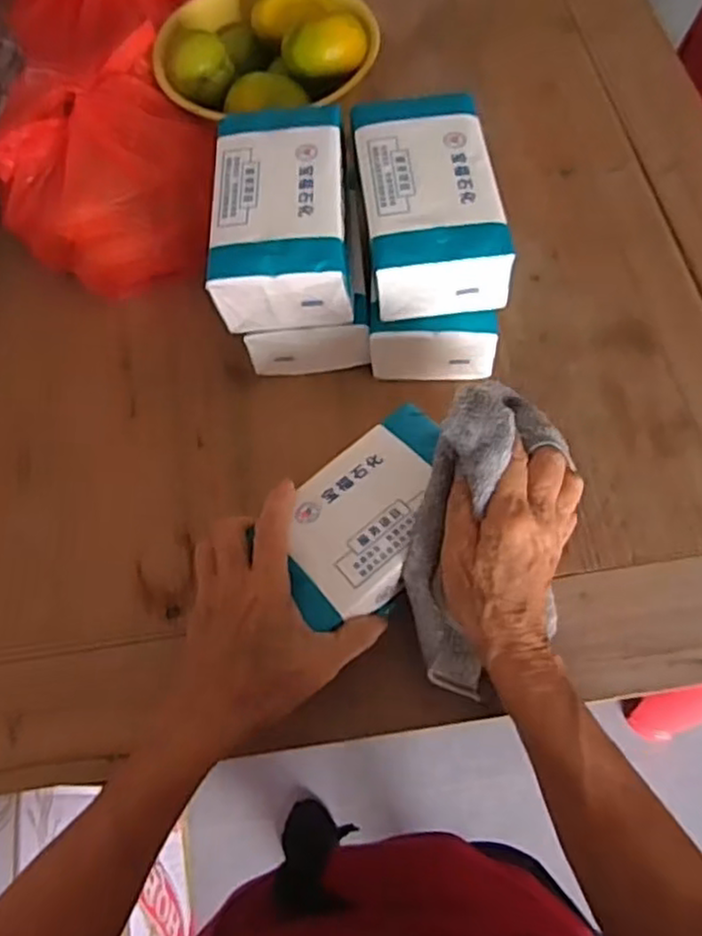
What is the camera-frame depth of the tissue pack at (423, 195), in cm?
49.7
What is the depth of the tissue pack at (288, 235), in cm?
50.1
